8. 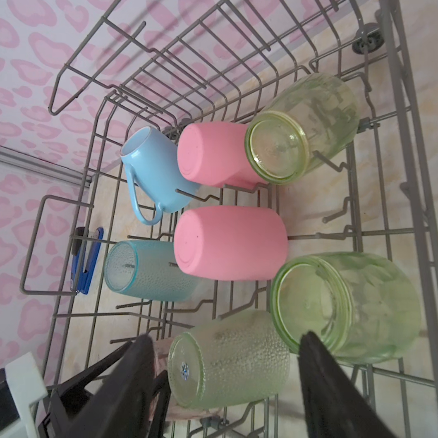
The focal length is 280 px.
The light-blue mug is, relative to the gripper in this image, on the left.
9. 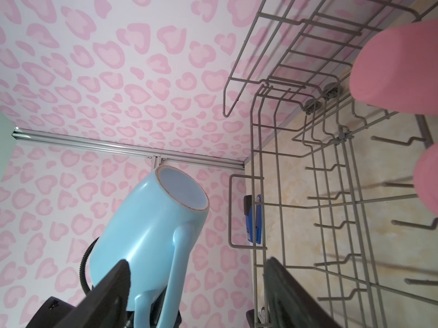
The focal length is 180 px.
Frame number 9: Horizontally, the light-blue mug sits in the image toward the left.
